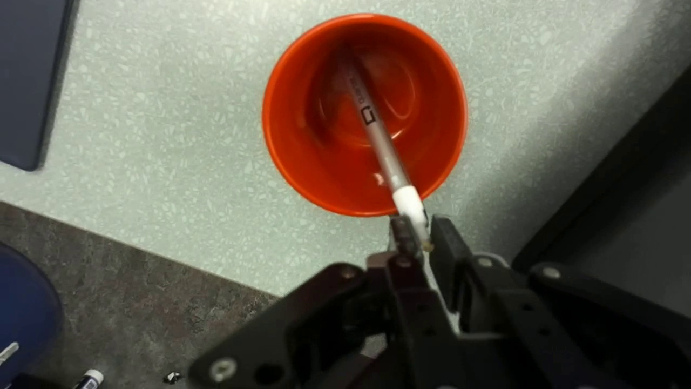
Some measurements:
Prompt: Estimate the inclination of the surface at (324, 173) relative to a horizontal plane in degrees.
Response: 86°.

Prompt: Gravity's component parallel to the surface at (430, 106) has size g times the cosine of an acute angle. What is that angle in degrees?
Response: 8°.

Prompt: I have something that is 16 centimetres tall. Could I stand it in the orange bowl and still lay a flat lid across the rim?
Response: Nope.

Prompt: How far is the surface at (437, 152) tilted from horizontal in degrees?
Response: 84°.

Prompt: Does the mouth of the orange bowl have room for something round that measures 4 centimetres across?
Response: Yep.

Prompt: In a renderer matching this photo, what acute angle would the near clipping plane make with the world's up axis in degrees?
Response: 67°.

